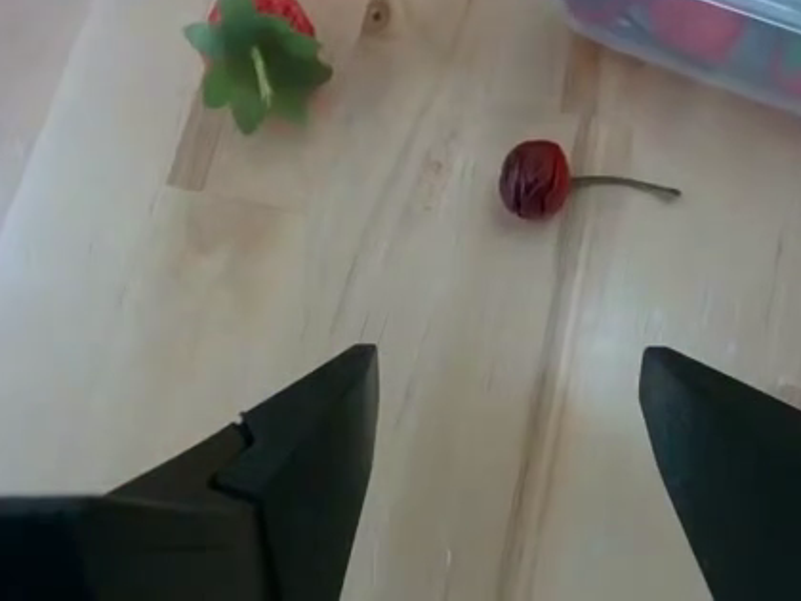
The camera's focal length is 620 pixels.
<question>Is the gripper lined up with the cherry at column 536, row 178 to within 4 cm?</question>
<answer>Yes.</answer>
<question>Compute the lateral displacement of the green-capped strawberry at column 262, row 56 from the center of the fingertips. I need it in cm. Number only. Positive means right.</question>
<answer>-6.1</answer>
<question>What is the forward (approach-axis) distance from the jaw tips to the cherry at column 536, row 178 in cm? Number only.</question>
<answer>6.4</answer>
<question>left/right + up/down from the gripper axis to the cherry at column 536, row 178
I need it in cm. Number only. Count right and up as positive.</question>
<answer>(1.1, 2.1)</answer>
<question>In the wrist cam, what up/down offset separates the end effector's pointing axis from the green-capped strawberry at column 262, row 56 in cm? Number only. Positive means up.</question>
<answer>5.1</answer>
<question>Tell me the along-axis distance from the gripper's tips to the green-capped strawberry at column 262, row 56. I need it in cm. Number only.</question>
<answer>7.4</answer>
